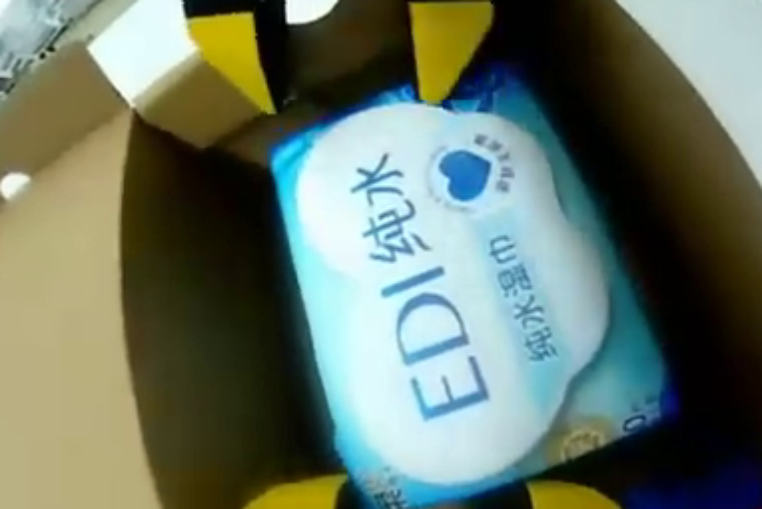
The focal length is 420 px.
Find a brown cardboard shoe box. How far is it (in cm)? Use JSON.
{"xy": [100, 362], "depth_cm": 8.8}
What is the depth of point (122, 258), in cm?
9.7
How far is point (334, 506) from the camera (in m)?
0.091
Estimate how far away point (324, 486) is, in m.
0.101
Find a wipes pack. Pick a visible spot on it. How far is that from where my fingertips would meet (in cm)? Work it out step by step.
Where the fingertips would meet: pixel (417, 458), depth ≈ 12.4 cm
Wipes pack: pixel (485, 346), depth ≈ 10.0 cm
Forward = object depth − fingertip depth = 10.0 − 12.4 = -2.4 cm
Right of the fingertips ≈ 1.7 cm
Down from the fingertips ≈ -3.9 cm
Total distance = √(forward² + right² + down²) = √((-2.4)² + 1.7² + (-3.9)²) = 4.9 cm
